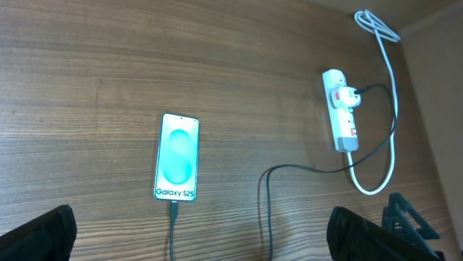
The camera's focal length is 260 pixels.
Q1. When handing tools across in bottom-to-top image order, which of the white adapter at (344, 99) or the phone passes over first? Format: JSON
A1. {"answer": "the phone"}

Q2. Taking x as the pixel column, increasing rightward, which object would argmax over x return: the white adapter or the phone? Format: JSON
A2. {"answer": "the white adapter"}

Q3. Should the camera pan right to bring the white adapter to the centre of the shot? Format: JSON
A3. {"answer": "yes"}

